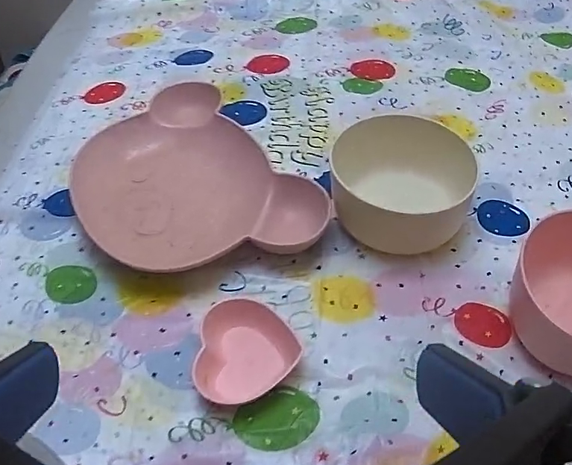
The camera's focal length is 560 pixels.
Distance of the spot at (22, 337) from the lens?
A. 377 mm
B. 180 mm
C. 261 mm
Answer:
A. 377 mm
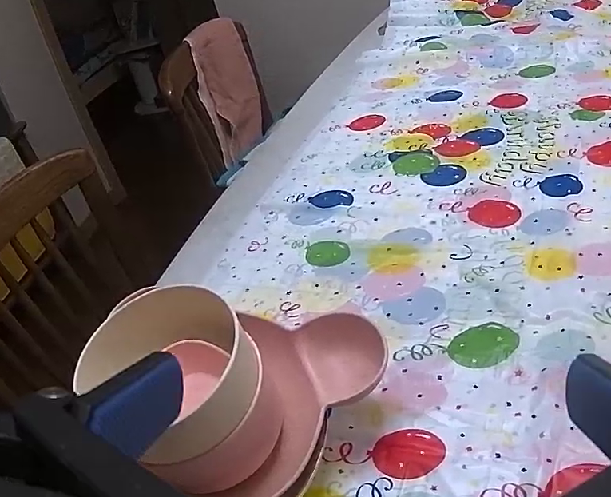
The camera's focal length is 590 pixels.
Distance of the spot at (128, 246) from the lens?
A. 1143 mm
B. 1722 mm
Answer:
A. 1143 mm
